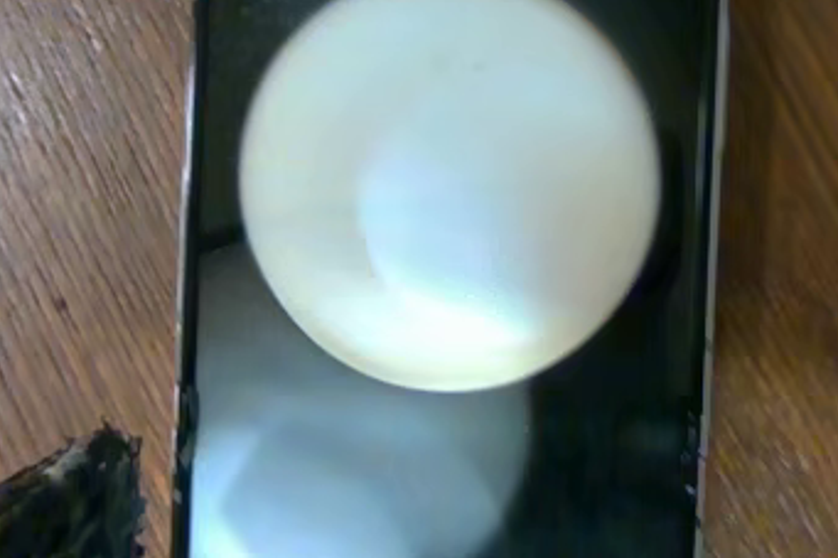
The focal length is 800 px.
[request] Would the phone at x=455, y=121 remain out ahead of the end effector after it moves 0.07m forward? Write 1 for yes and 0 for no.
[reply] 0
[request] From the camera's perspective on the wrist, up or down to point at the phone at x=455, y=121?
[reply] Up
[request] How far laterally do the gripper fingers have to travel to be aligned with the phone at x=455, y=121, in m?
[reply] 0.009m to the left
